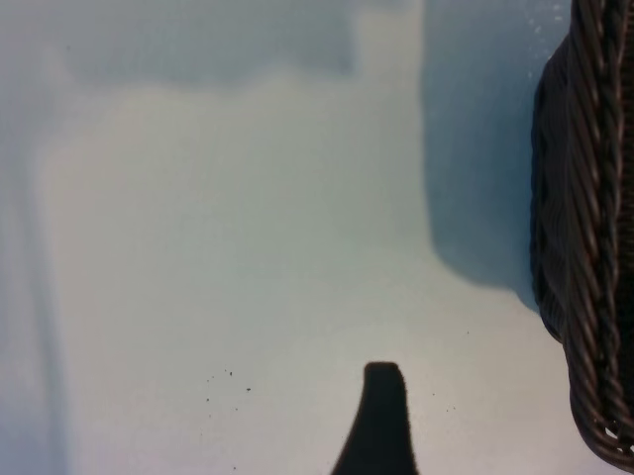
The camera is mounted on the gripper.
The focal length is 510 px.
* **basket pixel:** (584, 248)
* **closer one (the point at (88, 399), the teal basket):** no teal basket in this image
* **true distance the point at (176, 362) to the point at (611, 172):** 236 mm
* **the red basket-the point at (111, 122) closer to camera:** not visible
